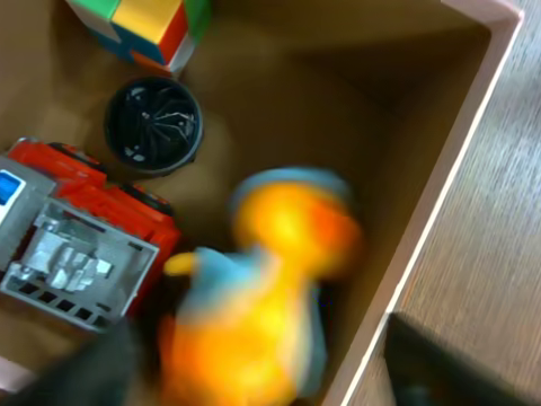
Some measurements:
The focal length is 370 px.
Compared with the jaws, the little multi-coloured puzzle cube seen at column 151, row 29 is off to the left.
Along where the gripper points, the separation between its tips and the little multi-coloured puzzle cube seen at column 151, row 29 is 0.116 meters.
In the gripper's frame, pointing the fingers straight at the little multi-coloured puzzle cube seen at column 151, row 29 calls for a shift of 0.050 meters to the left and 0.070 meters up.
